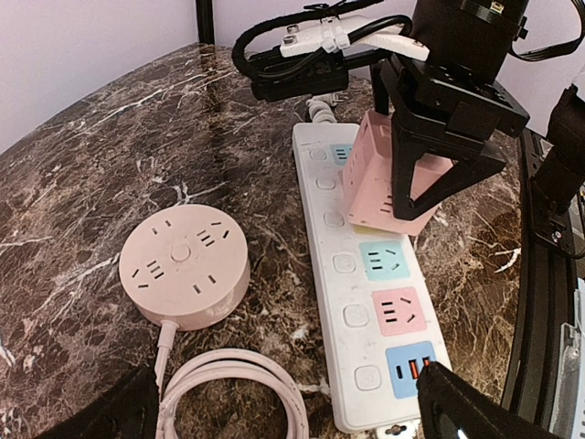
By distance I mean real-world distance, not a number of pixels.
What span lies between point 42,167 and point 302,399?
0.417m

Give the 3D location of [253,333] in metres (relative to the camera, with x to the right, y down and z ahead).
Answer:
(-0.022, 0.080, 0.214)

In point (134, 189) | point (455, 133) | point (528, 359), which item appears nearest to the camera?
point (455, 133)

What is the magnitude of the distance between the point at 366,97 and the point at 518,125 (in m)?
0.370

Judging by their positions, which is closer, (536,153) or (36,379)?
(36,379)

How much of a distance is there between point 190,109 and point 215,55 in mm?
239

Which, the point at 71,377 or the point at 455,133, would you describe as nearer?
the point at 455,133

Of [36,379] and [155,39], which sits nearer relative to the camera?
[36,379]

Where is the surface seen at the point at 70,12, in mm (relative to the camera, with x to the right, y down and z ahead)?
(-380, -370, 379)

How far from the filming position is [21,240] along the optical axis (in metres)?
0.255

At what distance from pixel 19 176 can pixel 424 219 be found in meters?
0.482

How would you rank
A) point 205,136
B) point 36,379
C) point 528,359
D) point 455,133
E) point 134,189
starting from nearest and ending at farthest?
point 455,133, point 36,379, point 528,359, point 134,189, point 205,136

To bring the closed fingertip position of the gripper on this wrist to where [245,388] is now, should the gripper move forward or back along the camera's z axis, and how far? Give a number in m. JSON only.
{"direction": "forward", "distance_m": 0.095}

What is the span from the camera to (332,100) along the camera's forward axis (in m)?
0.439

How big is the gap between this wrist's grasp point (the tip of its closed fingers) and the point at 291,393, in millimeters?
96

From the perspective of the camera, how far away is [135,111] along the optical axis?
420 millimetres

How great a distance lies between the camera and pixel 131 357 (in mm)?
195

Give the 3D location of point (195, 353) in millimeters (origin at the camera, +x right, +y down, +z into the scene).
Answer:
(-63, 93, 202)

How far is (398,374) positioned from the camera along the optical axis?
167 mm

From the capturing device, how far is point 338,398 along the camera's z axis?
0.160 m

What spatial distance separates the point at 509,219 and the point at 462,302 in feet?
0.471

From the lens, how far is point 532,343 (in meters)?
0.200

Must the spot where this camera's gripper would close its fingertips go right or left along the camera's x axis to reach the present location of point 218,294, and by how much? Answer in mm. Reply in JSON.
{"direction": "left", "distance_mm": 47}

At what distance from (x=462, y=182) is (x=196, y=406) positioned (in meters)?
0.215

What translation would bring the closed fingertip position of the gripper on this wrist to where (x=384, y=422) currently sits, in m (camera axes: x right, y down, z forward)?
(0.055, 0.062, 0.055)

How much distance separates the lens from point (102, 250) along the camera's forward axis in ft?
0.837

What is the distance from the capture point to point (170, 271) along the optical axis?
0.697ft
